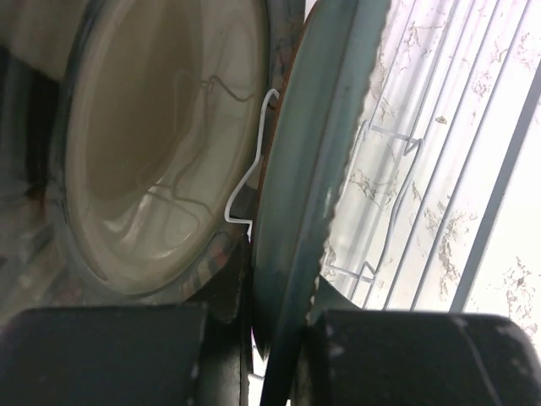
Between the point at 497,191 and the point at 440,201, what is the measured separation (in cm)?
4.6

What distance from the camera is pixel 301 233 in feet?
0.231

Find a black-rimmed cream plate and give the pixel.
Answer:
(161,143)

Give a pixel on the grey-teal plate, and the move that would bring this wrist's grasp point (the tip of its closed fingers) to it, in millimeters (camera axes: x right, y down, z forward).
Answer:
[308, 170], offset (9, -26, -78)

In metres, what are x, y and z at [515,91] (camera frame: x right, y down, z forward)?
(0.192, -0.090, 0.262)

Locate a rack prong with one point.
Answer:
[258,152]

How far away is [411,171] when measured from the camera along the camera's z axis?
0.269 meters

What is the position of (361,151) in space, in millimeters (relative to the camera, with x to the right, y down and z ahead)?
(70, -43, 271)

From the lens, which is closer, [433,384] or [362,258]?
[433,384]

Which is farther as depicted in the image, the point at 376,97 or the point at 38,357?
the point at 376,97

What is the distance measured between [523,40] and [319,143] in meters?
0.294

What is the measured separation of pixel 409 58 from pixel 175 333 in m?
0.292

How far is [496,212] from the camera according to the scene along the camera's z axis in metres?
0.266

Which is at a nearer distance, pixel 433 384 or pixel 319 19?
pixel 433 384

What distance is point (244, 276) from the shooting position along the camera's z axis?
3.85 inches

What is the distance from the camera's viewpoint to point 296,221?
75 millimetres

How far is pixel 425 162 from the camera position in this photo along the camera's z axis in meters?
0.268

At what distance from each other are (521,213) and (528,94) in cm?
9.5

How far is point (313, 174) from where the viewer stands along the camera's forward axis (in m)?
0.069

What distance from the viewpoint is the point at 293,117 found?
0.076m
